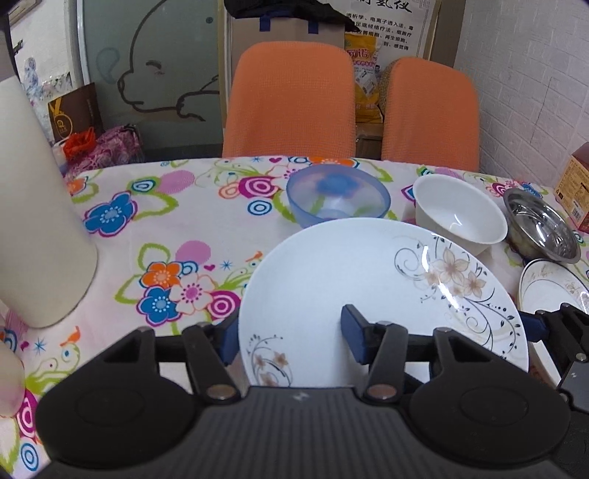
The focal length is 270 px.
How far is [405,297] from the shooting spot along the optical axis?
0.174 m

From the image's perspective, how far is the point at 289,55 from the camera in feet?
2.058

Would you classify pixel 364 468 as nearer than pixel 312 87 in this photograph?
Yes

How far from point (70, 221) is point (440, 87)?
954 mm

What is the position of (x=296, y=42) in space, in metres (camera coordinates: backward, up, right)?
(-0.618, 0.569, -0.023)

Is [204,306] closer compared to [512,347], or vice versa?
[512,347]

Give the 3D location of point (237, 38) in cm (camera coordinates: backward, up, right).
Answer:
(-76.7, 74.8, -24.0)

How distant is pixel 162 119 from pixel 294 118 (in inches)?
34.80

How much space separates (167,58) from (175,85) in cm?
15.1

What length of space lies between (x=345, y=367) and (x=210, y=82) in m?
1.337

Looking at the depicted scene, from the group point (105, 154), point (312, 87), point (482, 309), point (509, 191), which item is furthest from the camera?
point (105, 154)

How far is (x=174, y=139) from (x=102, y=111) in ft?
1.594

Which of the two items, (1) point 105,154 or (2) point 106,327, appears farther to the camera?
(1) point 105,154

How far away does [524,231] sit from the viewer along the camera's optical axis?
0.240m

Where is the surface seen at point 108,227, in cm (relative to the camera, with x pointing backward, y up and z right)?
(-26.1, 2.0, -22.9)

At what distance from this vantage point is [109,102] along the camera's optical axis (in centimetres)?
102.0

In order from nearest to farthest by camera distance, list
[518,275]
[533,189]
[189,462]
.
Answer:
[189,462]
[518,275]
[533,189]

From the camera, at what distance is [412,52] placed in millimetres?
972

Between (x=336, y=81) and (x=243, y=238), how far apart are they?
606mm

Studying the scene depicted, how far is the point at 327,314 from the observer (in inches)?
6.26

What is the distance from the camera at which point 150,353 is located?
0.075 meters

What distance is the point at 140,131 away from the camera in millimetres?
1177

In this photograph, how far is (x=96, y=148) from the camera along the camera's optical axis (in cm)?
92.1
